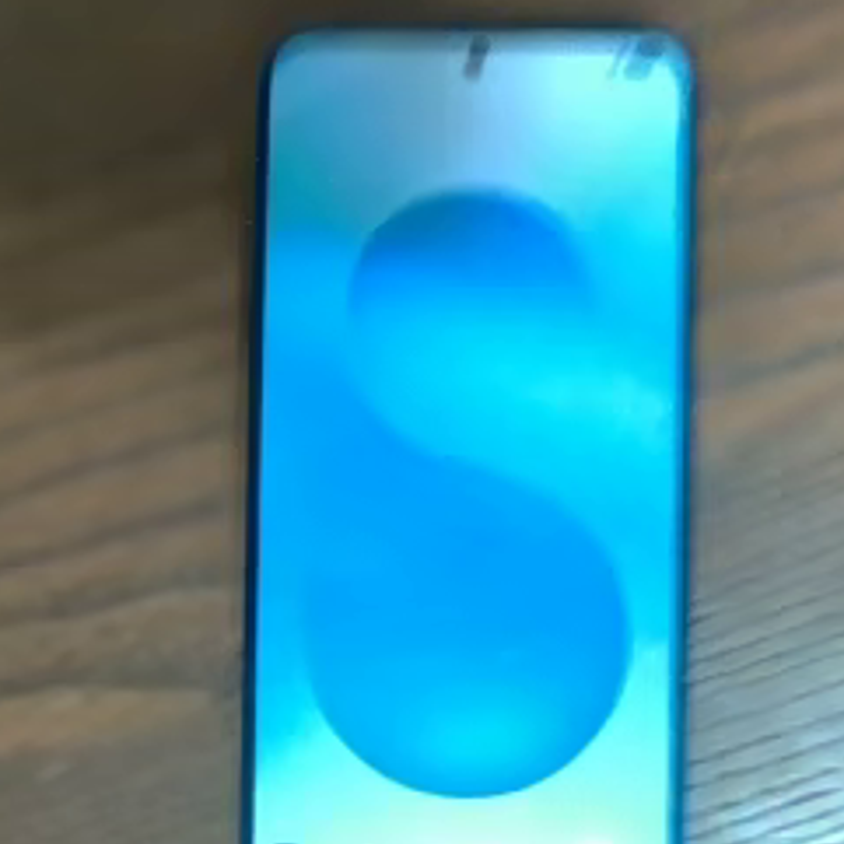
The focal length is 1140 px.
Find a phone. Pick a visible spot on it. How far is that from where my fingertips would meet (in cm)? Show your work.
Where the fingertips would meet: at (442, 705), depth ≈ 9.5 cm
Phone: at (471, 299), depth ≈ 19.4 cm
Ahead = object depth - fingertip depth = 19.4 - 9.5 = 9.9 cm
Right of the fingertips ≈ 0.4 cm
Down from the fingertips ≈ -3.4 cm
Distance = sqrt(ahead^2 + right^2 + down^2) = sqrt(9.9^2 + 0.4^2 + (-3.4)^2) = 10.5 cm
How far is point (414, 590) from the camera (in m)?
0.19
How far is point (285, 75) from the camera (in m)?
0.20
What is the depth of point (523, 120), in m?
0.20
